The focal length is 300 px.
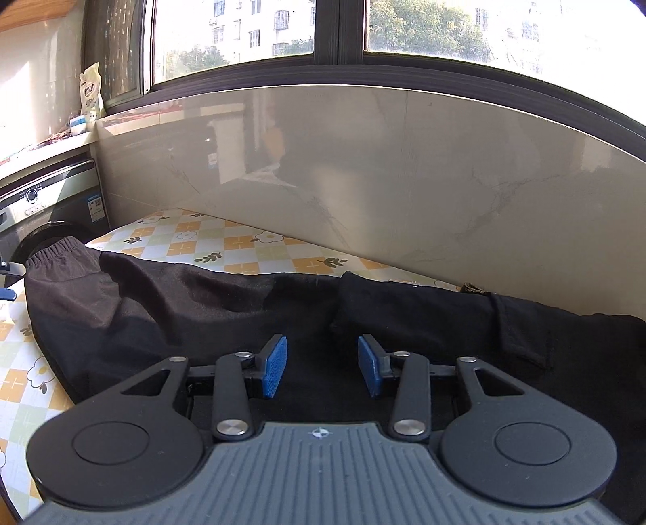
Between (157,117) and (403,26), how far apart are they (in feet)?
1.86

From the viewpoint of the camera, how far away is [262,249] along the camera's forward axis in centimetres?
48.5

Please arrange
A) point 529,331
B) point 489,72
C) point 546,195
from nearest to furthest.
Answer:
point 529,331 → point 546,195 → point 489,72

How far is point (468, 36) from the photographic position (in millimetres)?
376

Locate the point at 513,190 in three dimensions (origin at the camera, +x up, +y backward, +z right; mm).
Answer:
(105, -335, 258)

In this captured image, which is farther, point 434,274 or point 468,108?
point 434,274

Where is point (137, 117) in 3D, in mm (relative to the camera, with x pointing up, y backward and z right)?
(389, -604, -471)

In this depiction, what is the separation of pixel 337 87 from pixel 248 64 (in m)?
0.34

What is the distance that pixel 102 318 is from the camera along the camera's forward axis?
28.1cm

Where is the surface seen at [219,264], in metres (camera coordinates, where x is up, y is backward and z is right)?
(0.006, -0.441, -0.153)

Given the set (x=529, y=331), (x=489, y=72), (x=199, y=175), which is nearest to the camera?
(x=529, y=331)

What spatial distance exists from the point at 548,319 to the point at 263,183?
482 mm

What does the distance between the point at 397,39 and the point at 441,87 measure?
0.539ft

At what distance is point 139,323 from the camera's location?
28.1 cm

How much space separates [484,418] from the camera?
0.06 meters

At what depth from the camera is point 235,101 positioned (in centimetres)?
47.1

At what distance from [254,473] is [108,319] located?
1.105ft

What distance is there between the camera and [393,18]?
420mm

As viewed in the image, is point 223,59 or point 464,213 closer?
point 464,213

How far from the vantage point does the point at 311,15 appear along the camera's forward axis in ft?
1.59

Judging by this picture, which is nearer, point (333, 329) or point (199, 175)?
point (333, 329)

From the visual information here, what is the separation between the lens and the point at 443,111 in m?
0.34

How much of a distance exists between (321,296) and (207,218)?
0.43 meters
